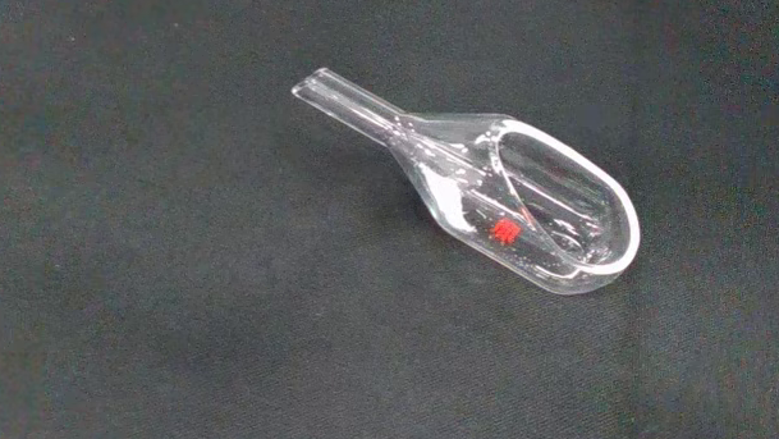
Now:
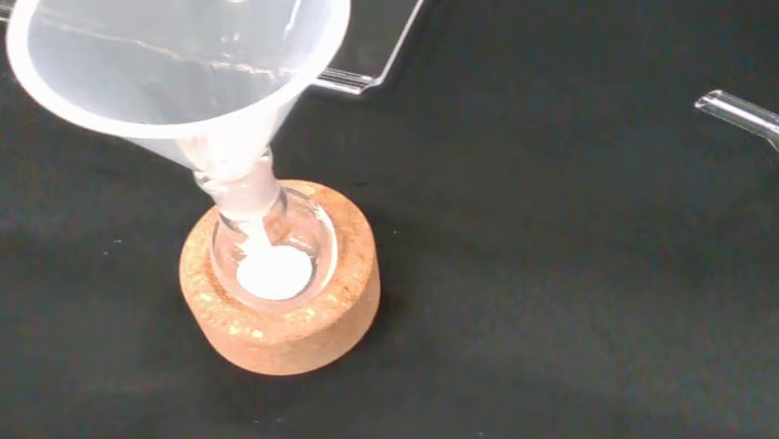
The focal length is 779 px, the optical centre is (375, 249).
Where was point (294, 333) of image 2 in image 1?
out of view
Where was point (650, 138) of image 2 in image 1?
[224, 140]
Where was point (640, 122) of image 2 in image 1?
[216, 114]
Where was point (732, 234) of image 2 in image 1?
[314, 304]
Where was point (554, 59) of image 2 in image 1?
[109, 9]
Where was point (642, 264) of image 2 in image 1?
[149, 357]
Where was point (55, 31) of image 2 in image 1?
out of view
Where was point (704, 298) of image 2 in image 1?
[239, 423]
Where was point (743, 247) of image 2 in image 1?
[327, 327]
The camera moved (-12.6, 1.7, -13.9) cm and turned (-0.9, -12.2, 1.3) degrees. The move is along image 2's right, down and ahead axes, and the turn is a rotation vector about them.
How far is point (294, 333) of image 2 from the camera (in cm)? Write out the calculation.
In image 1: out of view, so can't triangulate
Depth by eye ≈ 29.5 cm
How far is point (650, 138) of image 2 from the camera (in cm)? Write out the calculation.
In image 1: (224, 140)
Lens distortion: small
Corrected for the turn = (224, 140) rotated by (0.9, 12.2, -1.3) degrees = (389, 131)
Disparity in x = 389 - 650 = -261 px
Pixels from centre = 389 - 375 = 14 px
Depth = (focal length × move right - pixels from centre × move ahead) / disparity = (779 × (-12.6) - 14 × (-13.9)) / (-261) = (-9815.4 - (-194.6)) / (-261) = -9620.8 / (-261) = 36.9 cm
